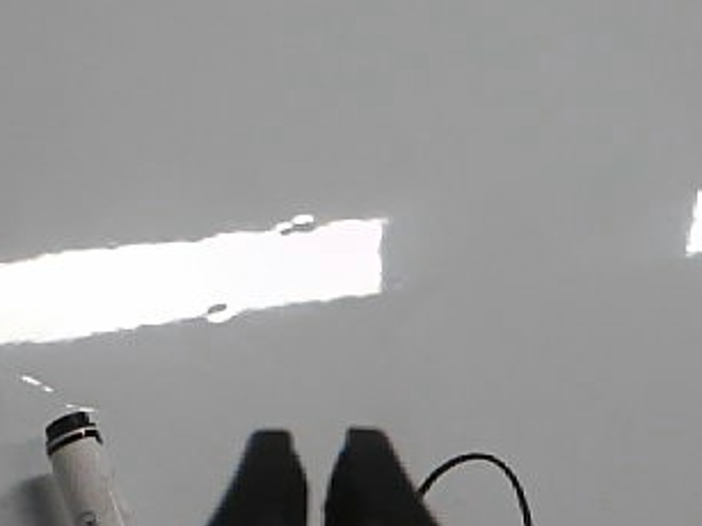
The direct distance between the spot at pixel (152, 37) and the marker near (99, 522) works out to 195mm.
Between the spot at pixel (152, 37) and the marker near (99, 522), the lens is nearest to the marker near (99, 522).
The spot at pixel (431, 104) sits 485mm from the camera.
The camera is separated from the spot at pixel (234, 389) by 382mm.
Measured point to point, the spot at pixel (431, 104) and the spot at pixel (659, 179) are 117mm apart.
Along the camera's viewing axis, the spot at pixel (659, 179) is 522mm out.
